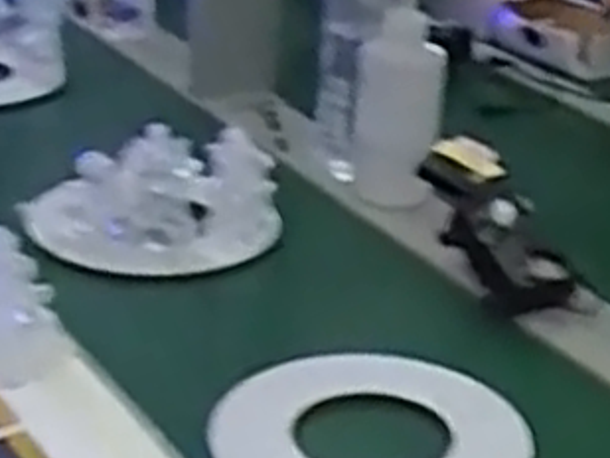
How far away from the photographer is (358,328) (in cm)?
106.8

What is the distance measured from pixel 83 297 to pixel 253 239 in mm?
145

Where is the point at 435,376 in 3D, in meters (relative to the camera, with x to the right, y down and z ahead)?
(0.089, 0.101, 0.939)

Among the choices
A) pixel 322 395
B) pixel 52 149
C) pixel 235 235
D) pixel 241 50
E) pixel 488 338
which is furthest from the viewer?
pixel 241 50

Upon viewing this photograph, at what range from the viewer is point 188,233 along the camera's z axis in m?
1.100

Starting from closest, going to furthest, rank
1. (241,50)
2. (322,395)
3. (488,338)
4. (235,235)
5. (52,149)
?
(322,395) < (488,338) < (235,235) < (52,149) < (241,50)

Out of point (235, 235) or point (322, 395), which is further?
point (235, 235)

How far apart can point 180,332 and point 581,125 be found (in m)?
0.591

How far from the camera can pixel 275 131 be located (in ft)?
4.482

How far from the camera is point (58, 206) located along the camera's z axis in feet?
3.681

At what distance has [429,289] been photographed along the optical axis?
1060mm

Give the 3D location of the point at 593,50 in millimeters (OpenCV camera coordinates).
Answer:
(341, -212, 1605)

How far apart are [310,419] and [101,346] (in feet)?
0.838

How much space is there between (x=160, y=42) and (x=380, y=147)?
0.512m

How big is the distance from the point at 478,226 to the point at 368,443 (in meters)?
0.238

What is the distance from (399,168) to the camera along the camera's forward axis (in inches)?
48.33

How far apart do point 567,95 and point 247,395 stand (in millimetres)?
745

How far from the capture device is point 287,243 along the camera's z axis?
1.108 metres

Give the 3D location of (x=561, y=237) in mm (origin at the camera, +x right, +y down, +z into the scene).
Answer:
(277, 10, 1470)

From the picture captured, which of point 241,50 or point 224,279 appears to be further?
point 241,50

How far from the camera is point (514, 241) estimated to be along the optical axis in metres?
1.033

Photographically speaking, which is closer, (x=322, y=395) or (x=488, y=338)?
(x=322, y=395)

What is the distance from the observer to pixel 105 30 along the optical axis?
1.670 metres
